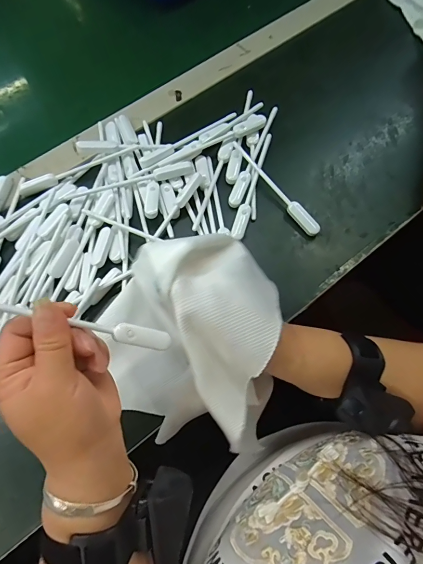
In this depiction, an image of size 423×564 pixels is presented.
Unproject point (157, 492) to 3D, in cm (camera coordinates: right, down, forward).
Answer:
(-3.8, 14.7, 24.1)

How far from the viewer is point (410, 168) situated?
423 millimetres

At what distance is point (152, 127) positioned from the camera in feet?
1.43

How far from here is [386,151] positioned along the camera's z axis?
427mm

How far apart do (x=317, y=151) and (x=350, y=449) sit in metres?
0.32

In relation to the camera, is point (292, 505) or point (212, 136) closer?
point (292, 505)

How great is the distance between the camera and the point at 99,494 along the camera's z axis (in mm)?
225

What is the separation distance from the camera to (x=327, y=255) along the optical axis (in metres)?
0.38

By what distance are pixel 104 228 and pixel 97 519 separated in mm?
261

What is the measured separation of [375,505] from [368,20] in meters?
0.61

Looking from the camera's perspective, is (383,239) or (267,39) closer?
(383,239)

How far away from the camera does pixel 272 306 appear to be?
0.936 feet

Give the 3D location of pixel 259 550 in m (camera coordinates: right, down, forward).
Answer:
(0.034, 0.186, 0.239)

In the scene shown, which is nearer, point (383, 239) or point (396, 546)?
point (396, 546)

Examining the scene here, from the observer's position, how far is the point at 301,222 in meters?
0.38

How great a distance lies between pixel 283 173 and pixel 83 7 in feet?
1.45

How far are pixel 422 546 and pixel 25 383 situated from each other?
0.25m

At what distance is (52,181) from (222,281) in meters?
0.25

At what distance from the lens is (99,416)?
0.23 meters

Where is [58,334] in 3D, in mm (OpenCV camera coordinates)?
(-95, 32, 215)

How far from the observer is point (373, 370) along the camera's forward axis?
30.3 centimetres

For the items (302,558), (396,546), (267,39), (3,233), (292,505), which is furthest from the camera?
(267,39)

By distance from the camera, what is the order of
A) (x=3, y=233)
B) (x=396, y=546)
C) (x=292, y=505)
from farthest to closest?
(x=3, y=233) → (x=292, y=505) → (x=396, y=546)
